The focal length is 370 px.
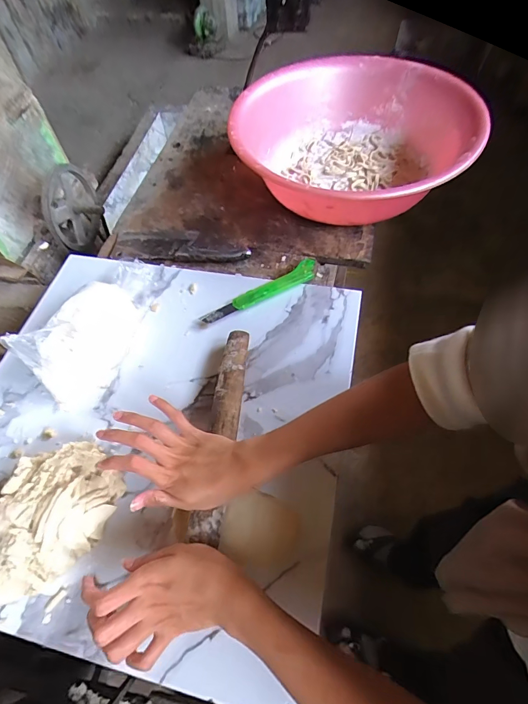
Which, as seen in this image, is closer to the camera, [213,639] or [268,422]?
[213,639]

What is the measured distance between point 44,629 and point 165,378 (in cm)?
28.9

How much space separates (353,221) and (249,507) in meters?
0.457

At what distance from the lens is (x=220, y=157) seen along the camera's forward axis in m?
0.770

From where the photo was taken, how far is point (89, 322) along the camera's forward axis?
493 mm

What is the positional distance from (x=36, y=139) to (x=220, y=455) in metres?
0.961

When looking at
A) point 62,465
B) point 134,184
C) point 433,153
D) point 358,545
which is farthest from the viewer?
point 134,184

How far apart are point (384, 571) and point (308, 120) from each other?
1.183 meters

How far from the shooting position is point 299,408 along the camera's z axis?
471 mm

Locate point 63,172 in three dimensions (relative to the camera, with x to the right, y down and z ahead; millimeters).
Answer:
(-470, -422, 873)

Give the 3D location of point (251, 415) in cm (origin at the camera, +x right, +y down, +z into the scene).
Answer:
(-1.6, 8.1, 47.1)

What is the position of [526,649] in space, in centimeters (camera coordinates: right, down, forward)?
(26.4, 29.8, 37.4)

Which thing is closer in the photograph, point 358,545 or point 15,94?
point 15,94

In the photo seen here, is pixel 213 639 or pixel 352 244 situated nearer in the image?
pixel 213 639

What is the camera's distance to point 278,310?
1.807 ft

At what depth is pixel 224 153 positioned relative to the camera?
778mm

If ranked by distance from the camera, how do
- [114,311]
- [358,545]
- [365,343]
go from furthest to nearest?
1. [365,343]
2. [358,545]
3. [114,311]

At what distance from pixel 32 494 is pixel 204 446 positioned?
0.607ft

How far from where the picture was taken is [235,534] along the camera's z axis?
394 mm

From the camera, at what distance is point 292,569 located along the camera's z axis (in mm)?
380

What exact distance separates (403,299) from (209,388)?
1.412 metres

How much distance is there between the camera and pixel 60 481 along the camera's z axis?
39.6 cm

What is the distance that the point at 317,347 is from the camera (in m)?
0.516
